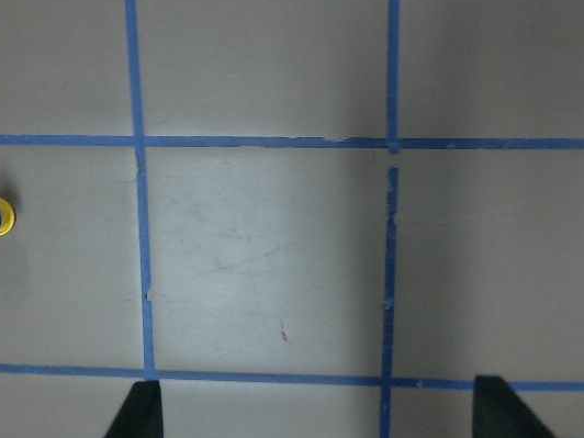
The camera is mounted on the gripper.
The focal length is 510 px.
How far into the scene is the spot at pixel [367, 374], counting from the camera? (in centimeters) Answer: 52.2 centimeters
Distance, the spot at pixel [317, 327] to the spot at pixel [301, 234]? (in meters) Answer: 0.097 meters
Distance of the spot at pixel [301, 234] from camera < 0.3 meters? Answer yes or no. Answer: no
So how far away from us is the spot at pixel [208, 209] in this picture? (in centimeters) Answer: 49.2 centimeters
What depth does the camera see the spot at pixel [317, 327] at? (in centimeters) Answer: 51.3 centimeters
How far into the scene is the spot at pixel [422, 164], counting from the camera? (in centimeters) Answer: 48.2 centimeters
